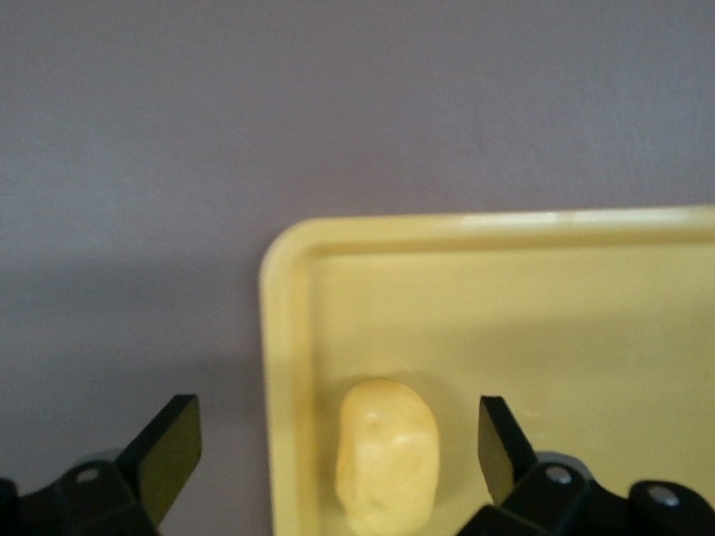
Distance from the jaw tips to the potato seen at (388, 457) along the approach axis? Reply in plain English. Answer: 10.2 cm or so.
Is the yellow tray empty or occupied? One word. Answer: Occupied
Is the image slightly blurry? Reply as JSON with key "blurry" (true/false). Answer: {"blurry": true}
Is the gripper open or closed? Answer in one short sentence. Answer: The gripper is open.
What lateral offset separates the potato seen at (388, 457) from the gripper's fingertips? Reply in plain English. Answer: It comes to 2.1 cm right.
